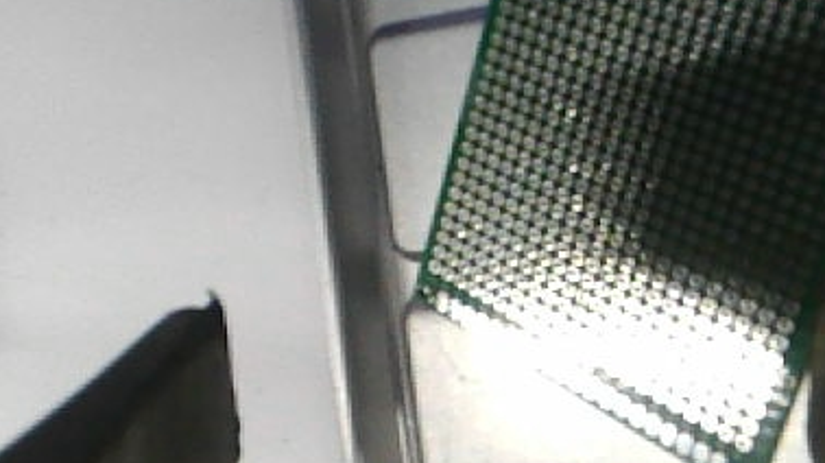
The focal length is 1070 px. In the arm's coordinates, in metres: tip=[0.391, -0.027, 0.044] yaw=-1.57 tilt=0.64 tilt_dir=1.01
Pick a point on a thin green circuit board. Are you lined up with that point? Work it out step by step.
Thin green circuit board: pixel (712, 14)
Where the gripper would land, going straight down: (663, 307)
Offset right in the picture ≈ 0.009 m
Offset up in the picture ≈ 0.039 m
Picture right, in the arm's axes = (cos(yaw), sin(yaw)) = (cos(-1.57), sin(-1.57)) = (0.001, -1.000)
Picture up, in the arm's axes = (-sin(yaw), cos(yaw)) = (1.000, 0.001)
Move = offset right × picture right + offset up × picture up = 0.009 × (0.001, -1.000) + 0.039 × (1.000, 0.001) = (0.039, -0.009) m
Target = tip + move = (0.391, -0.027) + (0.039, -0.009) = (0.430, -0.036) m
Length of the move = √(0.039² + (-0.009)²) = 0.040 m
Lined up (within 0.02 m)? 0.040 ≥ 0.02, so no
